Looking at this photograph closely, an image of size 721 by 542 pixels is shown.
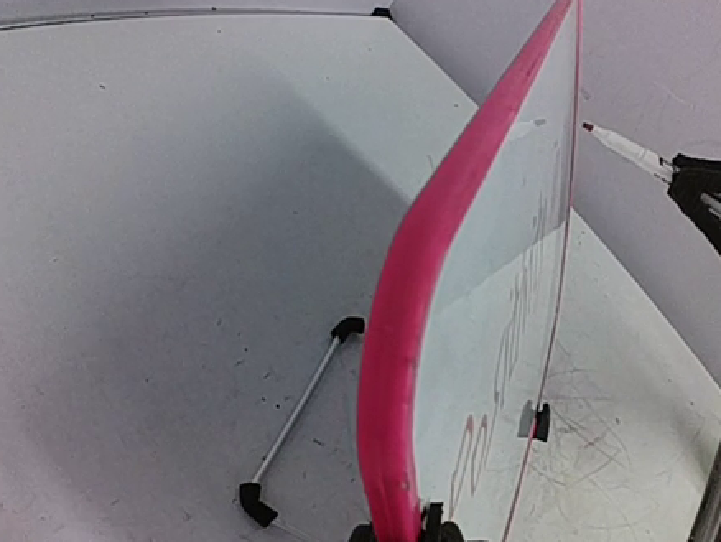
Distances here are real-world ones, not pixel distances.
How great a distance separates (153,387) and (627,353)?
45.4 centimetres

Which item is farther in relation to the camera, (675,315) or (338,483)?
(675,315)

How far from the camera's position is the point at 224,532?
0.876 feet

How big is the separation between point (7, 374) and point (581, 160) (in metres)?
0.65

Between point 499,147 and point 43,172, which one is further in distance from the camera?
point 43,172

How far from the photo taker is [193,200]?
39.1cm

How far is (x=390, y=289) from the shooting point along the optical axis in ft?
0.23

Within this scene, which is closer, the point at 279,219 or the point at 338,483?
the point at 338,483

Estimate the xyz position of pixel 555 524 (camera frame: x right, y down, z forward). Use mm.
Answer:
(137, 184, 359)

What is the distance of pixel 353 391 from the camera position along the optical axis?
14.10 inches

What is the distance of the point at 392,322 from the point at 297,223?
36.7 centimetres

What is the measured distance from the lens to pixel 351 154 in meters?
0.51

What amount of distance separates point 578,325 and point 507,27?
410mm

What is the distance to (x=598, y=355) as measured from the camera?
50.2 cm

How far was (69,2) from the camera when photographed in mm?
462

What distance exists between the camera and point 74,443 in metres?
0.26

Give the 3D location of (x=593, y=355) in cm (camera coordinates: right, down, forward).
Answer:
(22.1, 8.1, 49.9)

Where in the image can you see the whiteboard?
(516, 267)
